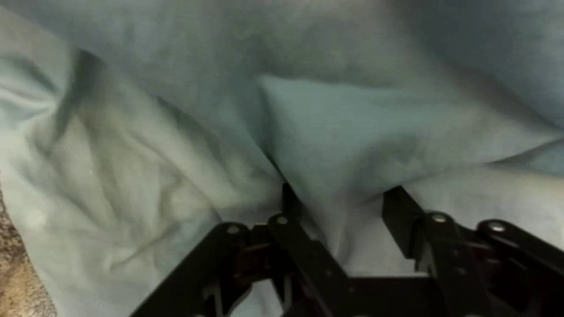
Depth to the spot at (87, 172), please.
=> It's about 14.3 cm away.
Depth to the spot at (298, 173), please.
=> It's about 14.4 cm away.
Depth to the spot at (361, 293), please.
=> It's about 8.0 cm away.
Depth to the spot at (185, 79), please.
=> It's about 13.3 cm away.
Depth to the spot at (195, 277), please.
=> It's about 9.3 cm away.
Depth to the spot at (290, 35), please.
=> It's about 13.1 cm away.
